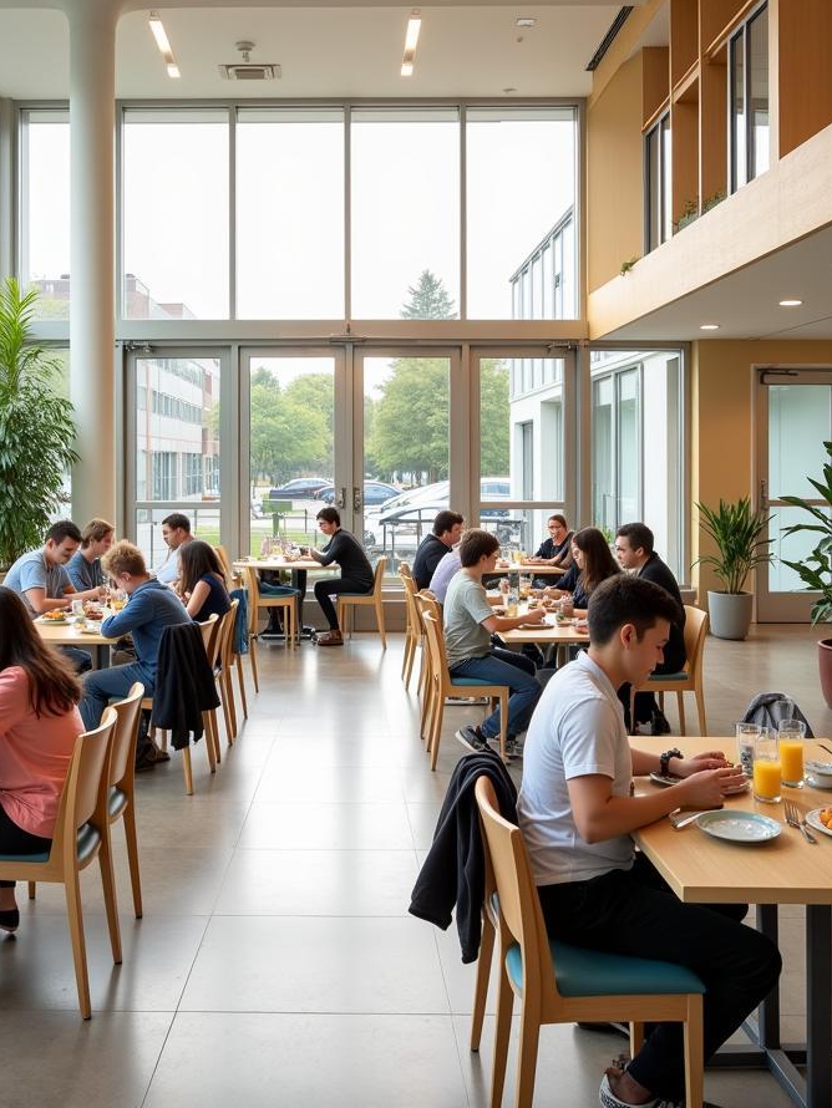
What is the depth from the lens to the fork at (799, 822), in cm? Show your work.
Edge pixels: (785, 799), (812, 844)
Physical size across the view ≈ 12.7 cm
Size in pixels = √((812 − 785)² + (844 − 799)²) = 52 px
Focal length ≈ 1000 px
Distance = focal length × physical size / size in pixels = 1000 × 12.7 / 52 = 244.2 cm
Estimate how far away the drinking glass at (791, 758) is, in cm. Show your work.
Edge pixels: (791, 720), (791, 787)
Physical size across the view ≈ 18.4 cm
Size in pixels = 787 − 720 = 67 px
Distance = focal length × physical size / size in pixels = 1000 × 18.4 / 67 = 274.6 cm
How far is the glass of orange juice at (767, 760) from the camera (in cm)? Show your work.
Edge pixels: (768, 728), (766, 802)
Physical size across the view ≈ 18.9 cm
Size in pixels = √((768 − 766)² + (802 − 728)²) = 74 px
Distance = focal length × physical size / size in pixels = 1000 × 18.9 / 74 = 255.4 cm
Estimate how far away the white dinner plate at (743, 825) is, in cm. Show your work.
Edge pixels: (695, 822), (781, 832)
Physical size across the view ≈ 20.5 cm
Size in pixels = √((781 − 695)² + (832 − 822)²) = 87 px
Distance = focal length × physical size / size in pixels = 1000 × 20.5 / 87 = 235.6 cm
